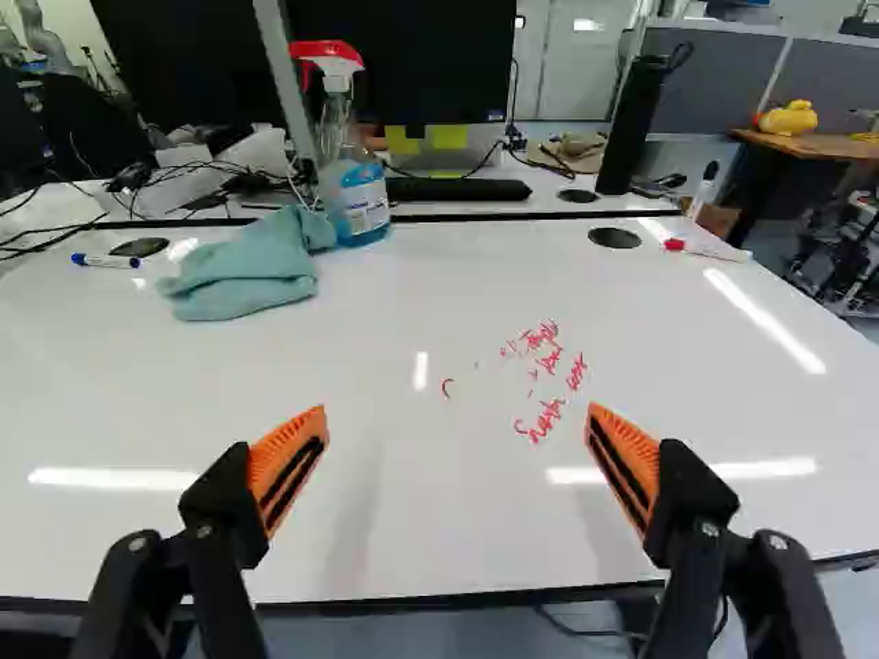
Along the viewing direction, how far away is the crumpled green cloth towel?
~16.6 inches

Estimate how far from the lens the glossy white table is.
~15.7 inches

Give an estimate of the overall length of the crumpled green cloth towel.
~9.4 inches

